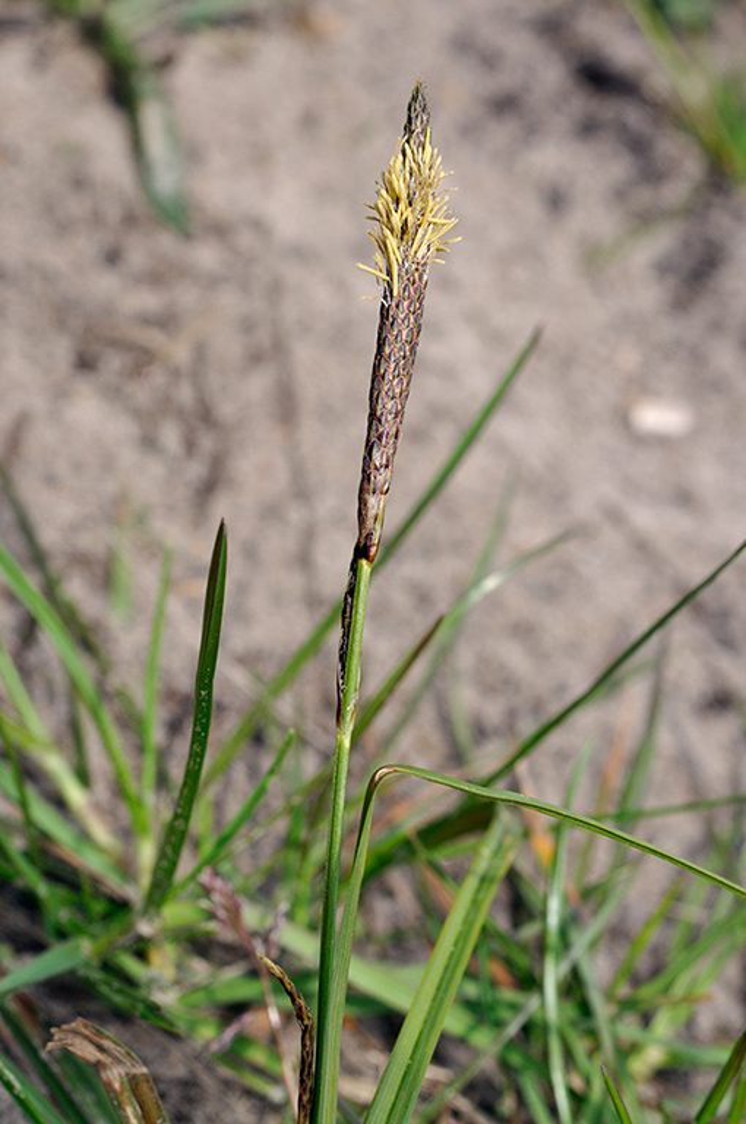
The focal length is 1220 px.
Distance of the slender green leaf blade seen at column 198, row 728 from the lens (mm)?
74
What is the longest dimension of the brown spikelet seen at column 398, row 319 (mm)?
29
